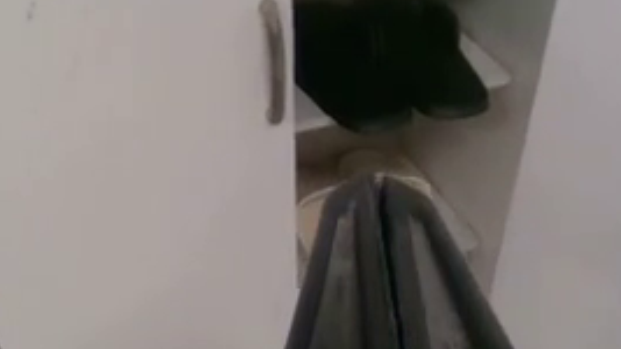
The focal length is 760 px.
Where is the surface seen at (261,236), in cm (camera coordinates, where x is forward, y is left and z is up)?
(59.3, 3.9, -4.9)

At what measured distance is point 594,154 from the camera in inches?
24.80

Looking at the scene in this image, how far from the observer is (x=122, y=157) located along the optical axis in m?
0.502

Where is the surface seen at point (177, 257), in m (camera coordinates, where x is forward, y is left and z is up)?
(0.571, 0.100, -0.062)

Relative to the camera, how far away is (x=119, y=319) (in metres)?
0.583

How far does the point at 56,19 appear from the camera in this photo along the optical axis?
1.427 ft

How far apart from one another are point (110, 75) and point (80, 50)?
2.4 cm

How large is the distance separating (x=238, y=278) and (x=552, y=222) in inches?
11.35

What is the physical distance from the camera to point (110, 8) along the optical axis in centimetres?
44.4

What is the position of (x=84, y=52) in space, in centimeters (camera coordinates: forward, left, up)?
(45.2, 13.1, 6.9)

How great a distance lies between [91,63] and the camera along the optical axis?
1.502ft

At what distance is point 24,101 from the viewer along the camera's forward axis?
1.488 feet

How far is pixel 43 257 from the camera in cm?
52.1

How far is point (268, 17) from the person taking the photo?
1.582 feet

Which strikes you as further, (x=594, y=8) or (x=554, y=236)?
(x=554, y=236)

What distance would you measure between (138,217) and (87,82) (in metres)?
0.111

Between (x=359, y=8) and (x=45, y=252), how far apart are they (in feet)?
1.201

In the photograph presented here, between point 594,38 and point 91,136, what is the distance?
370 millimetres

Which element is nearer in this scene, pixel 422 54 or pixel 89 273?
pixel 89 273

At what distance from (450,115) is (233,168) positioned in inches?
7.72

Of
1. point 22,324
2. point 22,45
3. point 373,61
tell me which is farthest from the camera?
point 373,61

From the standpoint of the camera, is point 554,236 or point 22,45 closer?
point 22,45

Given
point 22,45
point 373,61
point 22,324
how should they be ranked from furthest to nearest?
point 373,61, point 22,324, point 22,45
